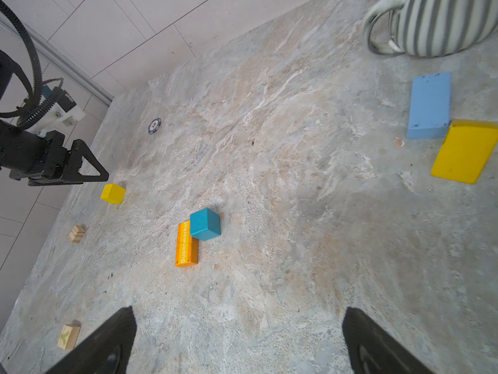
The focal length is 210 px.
> If we only count the gripper's forward direction, how far is the light blue slab seen at [429, 105] from the fingertips (cm)? A rough figure will do. Number only.
16
> camera to the yellow slab seen at [466, 150] distance pls
(in cm) A rough figure will do. Number only.
17
> If I wanted my jaws lined up with the yellow slab seen at [466, 150], how far would I slide sideways (cm)? A rough figure will do. Number only. Positive means right.
+19
> In the gripper frame, what is the left/right and up/down move toward the light blue slab seen at [429, 105] (cm)? A rough figure will do. Number only. Positive means right and down.
+19, -7
> Point the gripper at the yellow slab seen at [466, 150]: going by the camera picture, up or down?
up
